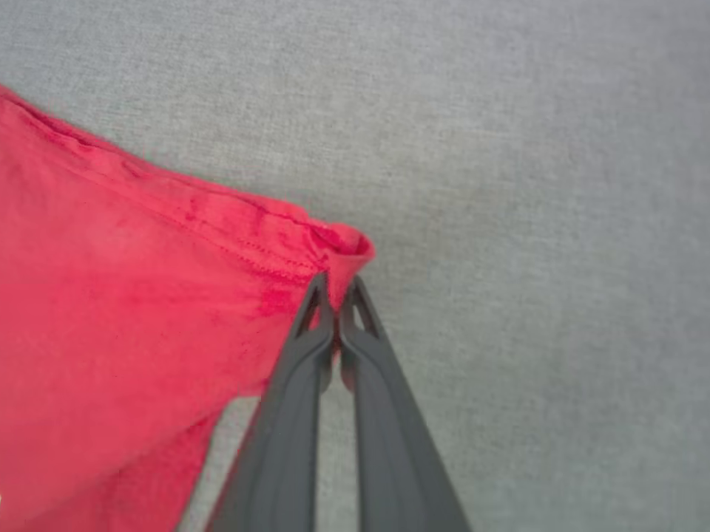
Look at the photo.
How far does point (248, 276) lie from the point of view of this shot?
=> Approximately 149 millimeters
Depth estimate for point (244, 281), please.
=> Approximately 149 millimeters
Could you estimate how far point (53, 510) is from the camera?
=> Approximately 134 millimeters
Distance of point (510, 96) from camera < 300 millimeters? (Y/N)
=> Y
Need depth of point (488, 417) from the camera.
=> Approximately 153 millimeters
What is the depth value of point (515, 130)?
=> Approximately 173 millimeters
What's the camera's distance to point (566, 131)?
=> Approximately 174 millimeters
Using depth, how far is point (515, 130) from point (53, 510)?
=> Approximately 261 millimeters
